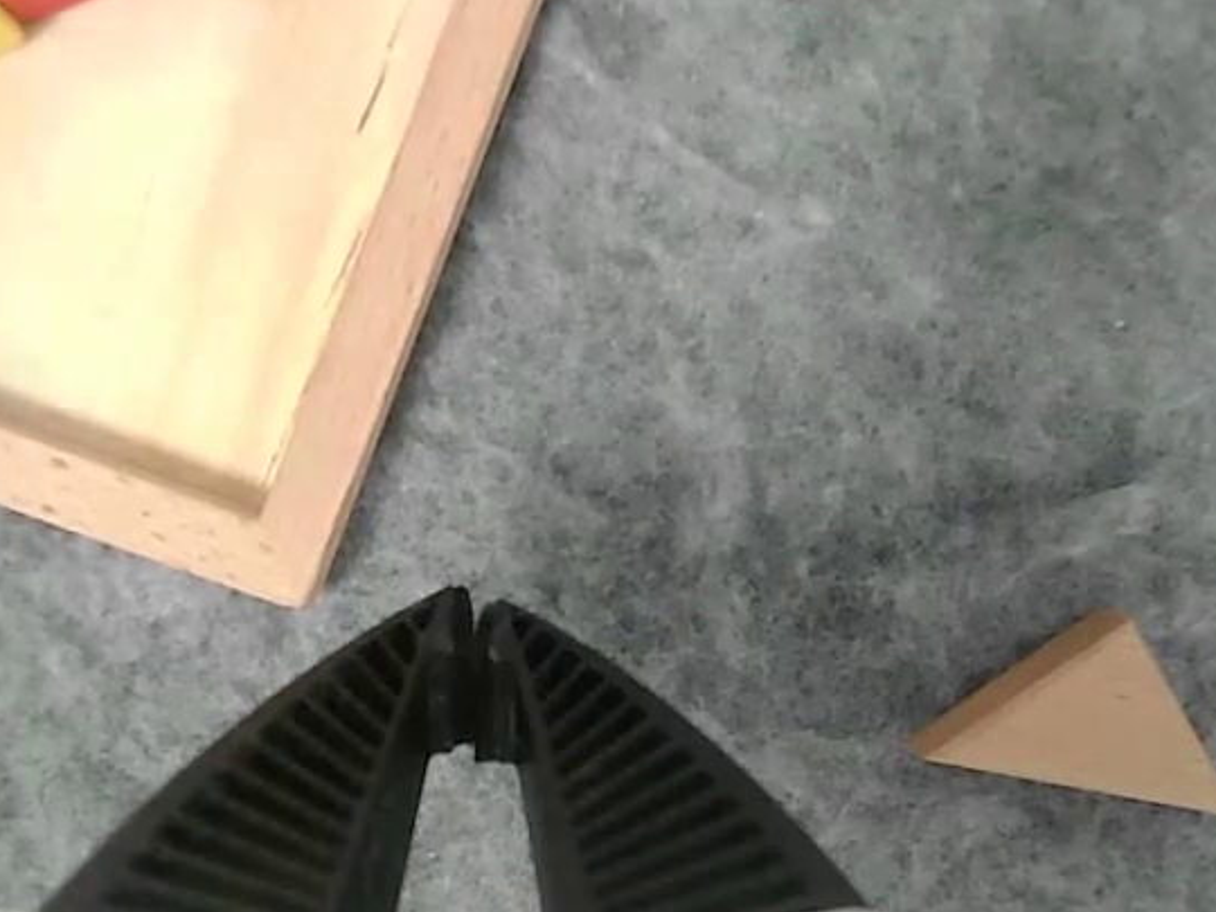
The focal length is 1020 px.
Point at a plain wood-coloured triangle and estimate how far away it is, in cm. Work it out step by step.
Location: (1082, 719)
Edges: (1074, 786), (1105, 614)
Span in pixels = √((1105 − 1074)² + (786 − 614)²) = 175 px
Real span ≈ 2.4 cm
Depth = focal length × real span ÷ span in pixels = 1020 × 2.4 ÷ 175 = 14.0 cm
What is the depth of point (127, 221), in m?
0.137
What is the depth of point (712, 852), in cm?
8.7
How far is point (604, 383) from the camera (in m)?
0.143
